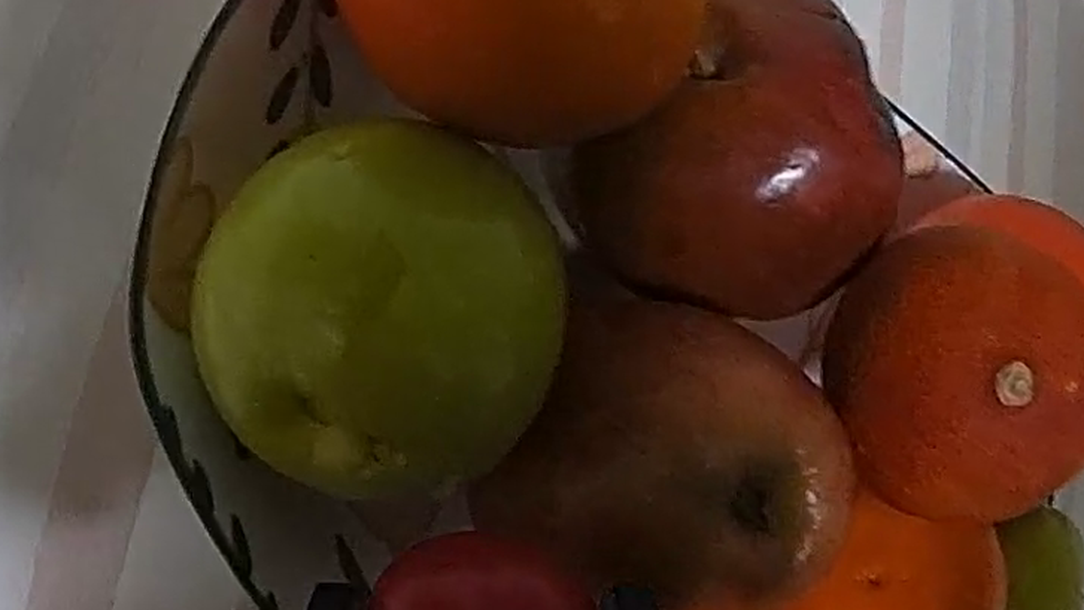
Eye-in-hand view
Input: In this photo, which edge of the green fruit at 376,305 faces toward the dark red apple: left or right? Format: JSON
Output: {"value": "right"}
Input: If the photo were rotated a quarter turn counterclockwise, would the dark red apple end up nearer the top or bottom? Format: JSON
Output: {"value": "top"}
